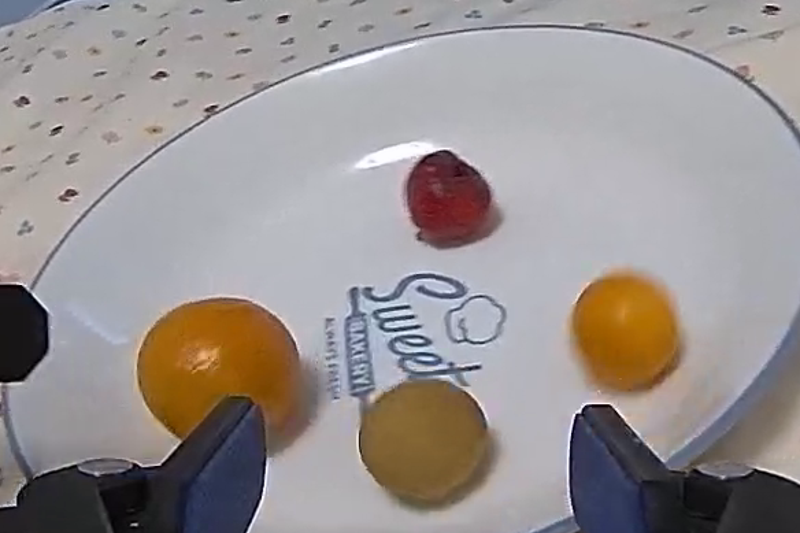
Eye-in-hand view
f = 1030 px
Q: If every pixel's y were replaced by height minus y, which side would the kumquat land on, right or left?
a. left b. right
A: b.
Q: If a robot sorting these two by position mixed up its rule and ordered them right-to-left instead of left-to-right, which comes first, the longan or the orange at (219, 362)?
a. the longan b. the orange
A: a.
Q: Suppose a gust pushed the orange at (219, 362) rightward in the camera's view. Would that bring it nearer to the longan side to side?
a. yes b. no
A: a.
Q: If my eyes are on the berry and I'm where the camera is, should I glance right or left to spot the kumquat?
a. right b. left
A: a.
